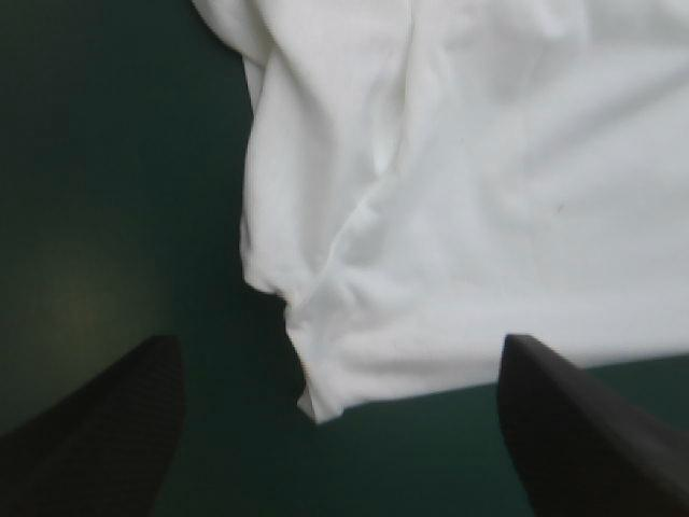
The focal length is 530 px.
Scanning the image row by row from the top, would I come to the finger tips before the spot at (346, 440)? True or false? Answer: True.
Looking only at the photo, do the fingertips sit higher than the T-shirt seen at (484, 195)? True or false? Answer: False.
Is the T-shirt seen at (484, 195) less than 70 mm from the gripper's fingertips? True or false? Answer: False.
